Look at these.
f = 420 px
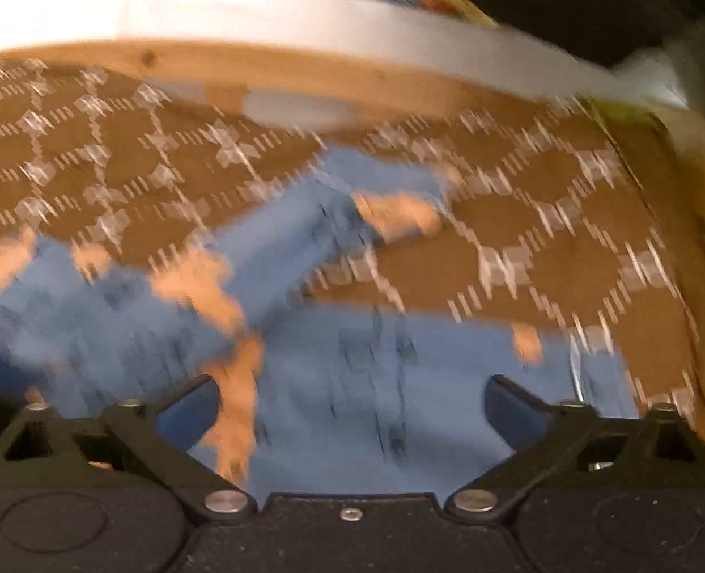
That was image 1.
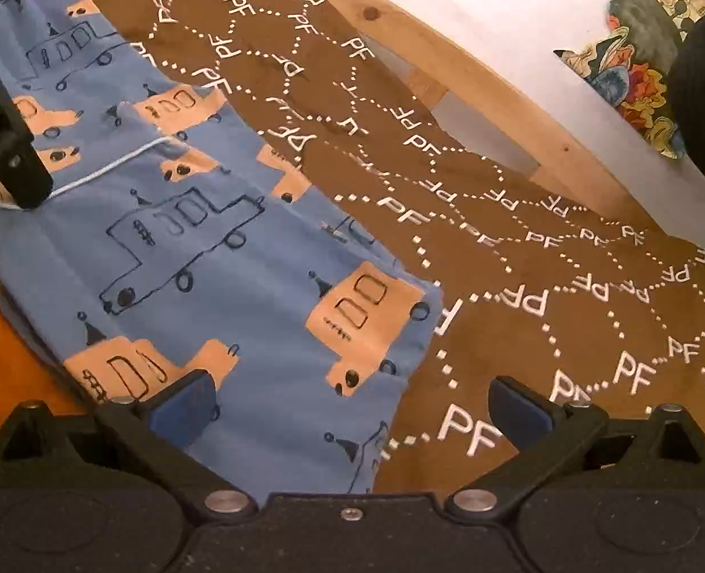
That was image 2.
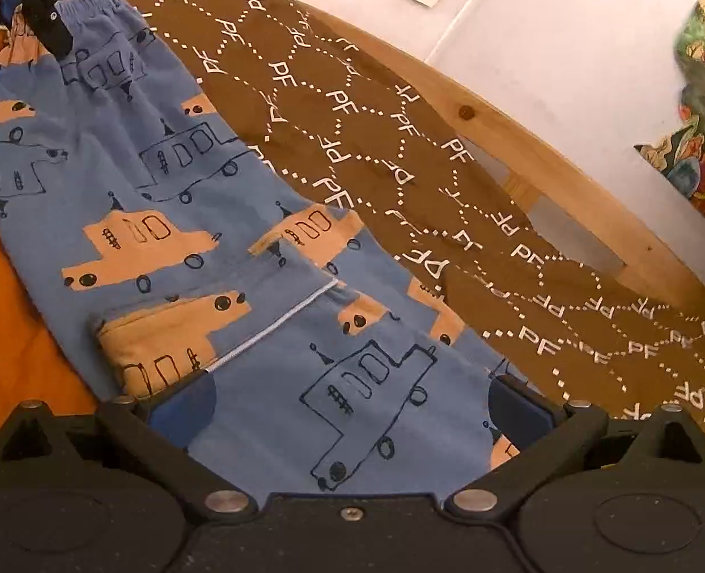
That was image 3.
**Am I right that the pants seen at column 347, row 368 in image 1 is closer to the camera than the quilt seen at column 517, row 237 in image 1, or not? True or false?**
true

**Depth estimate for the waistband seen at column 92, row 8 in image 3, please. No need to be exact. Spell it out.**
two hundred ten millimetres

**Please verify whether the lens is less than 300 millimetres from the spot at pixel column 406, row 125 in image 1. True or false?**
false

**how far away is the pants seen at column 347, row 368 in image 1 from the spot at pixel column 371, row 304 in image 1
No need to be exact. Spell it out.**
forty-seven millimetres

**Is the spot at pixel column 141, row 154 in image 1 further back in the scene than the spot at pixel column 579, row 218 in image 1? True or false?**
true

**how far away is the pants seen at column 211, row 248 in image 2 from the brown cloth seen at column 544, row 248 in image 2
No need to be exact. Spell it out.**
two hundred sixty-six millimetres

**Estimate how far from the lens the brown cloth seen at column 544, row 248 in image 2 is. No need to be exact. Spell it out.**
three hundred twenty-eight millimetres

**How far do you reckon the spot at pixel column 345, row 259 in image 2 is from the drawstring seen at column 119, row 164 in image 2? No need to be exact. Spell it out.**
one hundred twenty-eight millimetres

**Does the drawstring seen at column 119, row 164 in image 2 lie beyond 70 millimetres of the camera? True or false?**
true

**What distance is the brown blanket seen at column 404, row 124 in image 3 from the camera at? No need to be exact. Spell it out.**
four hundred fifty-one millimetres

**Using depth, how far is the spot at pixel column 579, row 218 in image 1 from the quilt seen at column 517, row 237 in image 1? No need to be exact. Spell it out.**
fifty-five millimetres

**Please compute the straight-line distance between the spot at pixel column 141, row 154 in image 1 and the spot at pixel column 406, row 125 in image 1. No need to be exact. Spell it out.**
two hundred ninety-four millimetres

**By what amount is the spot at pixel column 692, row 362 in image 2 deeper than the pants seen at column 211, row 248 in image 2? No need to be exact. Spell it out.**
sixty-six millimetres

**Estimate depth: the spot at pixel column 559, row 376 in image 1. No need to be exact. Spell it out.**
two hundred sixteen millimetres

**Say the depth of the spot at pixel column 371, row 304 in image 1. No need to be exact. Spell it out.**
two hundred fifty-nine millimetres

